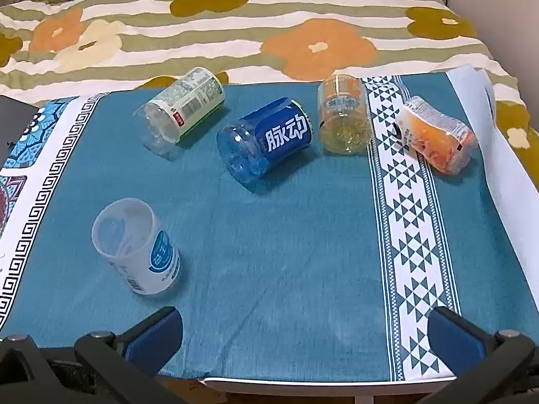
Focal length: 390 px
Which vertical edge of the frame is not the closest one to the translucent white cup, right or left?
right
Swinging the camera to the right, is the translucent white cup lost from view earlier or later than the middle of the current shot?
earlier
